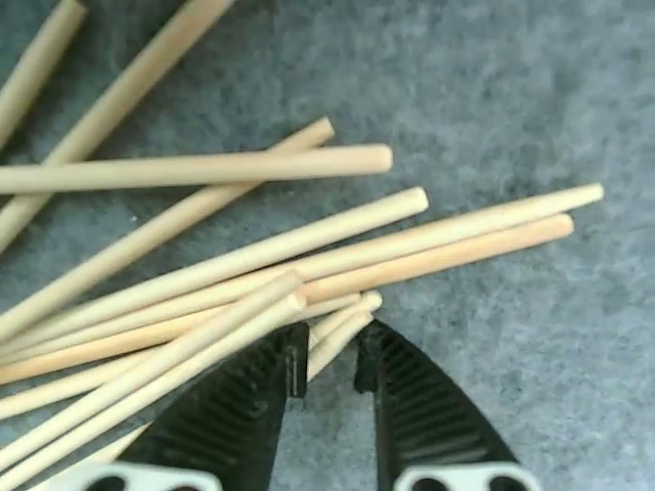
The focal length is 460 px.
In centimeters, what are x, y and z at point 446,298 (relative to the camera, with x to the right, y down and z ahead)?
(2.7, 1.3, 11.4)

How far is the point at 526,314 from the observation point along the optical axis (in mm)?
116

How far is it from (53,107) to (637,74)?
0.117m

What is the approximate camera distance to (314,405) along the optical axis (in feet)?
0.425

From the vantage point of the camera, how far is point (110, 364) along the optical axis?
0.120m

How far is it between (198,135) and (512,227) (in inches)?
2.74

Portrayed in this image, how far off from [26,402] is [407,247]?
0.111 m

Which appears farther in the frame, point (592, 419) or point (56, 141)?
point (592, 419)

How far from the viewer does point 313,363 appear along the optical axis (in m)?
0.118

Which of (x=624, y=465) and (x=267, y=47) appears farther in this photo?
(x=624, y=465)

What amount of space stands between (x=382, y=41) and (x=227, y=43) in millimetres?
30

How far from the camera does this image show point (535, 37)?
8.8 centimetres

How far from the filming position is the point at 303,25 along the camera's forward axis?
0.286ft

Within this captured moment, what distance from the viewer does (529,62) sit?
0.090 meters

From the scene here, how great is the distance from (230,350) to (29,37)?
0.251 ft

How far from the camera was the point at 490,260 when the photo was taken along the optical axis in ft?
0.358

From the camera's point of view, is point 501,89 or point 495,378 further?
point 495,378

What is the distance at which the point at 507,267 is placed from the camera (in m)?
0.110

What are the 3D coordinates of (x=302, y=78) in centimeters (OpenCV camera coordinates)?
(-0.7, -3.3, 9.1)

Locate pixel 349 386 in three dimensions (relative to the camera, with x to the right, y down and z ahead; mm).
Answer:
(3, 38, 126)

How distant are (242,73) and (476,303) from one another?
2.97 inches
